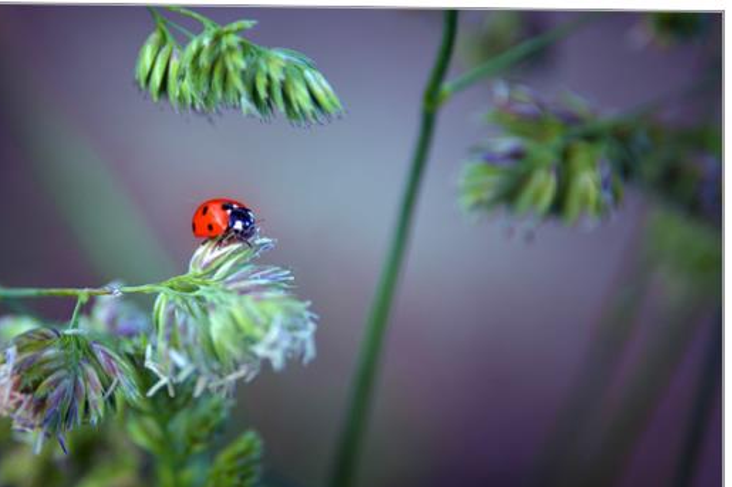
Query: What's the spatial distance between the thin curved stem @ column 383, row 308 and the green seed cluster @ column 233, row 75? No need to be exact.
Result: 0.04 m.
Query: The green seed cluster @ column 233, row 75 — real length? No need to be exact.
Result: 0.02 m.
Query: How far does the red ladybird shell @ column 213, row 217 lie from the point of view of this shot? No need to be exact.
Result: 0.16 m.
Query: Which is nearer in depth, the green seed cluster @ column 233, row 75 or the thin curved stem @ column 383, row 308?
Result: The green seed cluster.
